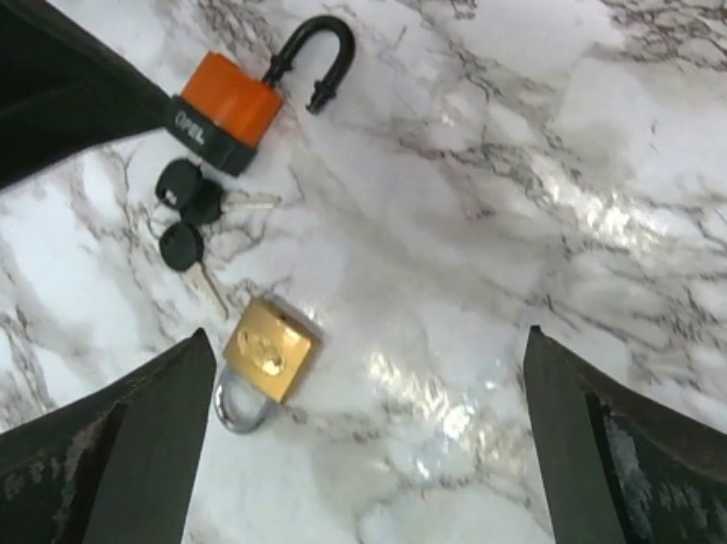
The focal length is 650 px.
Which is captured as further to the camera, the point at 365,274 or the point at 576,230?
the point at 365,274

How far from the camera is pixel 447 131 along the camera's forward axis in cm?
25.5

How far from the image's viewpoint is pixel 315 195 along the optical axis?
11.10 inches

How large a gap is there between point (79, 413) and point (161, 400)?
0.059 ft

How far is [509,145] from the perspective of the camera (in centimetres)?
24.3

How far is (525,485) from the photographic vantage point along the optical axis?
0.763 ft

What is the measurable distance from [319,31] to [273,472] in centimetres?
19.5

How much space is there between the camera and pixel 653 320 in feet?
0.708

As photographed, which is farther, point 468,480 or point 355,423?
point 355,423

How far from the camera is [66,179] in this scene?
35.7 centimetres

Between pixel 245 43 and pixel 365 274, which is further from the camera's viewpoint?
pixel 245 43

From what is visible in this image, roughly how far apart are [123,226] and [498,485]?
22.3 centimetres

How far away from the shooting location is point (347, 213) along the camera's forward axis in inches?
10.80

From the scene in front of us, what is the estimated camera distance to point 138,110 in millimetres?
193

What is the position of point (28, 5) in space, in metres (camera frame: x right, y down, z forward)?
(-0.075, -0.060, 0.146)

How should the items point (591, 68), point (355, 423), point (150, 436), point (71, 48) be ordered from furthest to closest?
point (355, 423), point (591, 68), point (71, 48), point (150, 436)

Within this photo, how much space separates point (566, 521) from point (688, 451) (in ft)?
0.139

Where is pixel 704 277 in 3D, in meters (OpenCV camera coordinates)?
(0.114, 0.002, 0.209)

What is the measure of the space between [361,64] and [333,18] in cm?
2.4

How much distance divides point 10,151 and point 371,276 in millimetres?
139

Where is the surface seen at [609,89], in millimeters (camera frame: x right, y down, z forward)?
(89, -66, 227)

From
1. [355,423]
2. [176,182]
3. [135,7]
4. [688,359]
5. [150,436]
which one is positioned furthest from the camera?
[135,7]

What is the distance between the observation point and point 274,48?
29.7 centimetres
